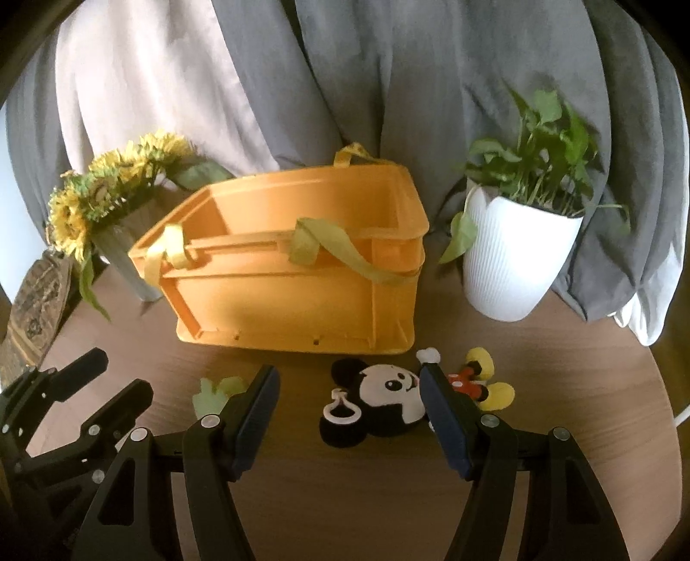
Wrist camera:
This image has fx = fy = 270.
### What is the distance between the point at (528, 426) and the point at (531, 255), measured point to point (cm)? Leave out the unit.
16.5

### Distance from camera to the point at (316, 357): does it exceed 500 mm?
nope

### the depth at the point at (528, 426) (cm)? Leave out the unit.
19.0

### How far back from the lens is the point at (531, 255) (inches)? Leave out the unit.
8.3

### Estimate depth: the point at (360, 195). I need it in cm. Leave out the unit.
32.8

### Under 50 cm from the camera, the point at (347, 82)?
yep

